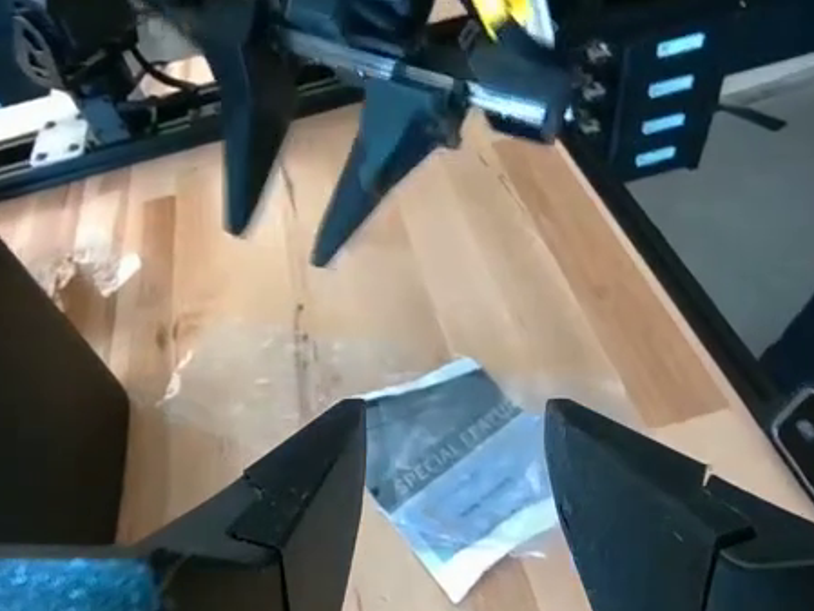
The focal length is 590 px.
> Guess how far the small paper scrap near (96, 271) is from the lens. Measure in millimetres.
Close to 458 millimetres.
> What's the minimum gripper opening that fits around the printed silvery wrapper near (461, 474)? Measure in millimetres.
Roughly 94 millimetres.
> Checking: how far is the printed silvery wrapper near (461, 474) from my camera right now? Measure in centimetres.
Looks like 31.0 centimetres.
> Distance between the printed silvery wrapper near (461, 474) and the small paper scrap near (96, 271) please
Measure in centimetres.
The distance is about 33.1 centimetres.
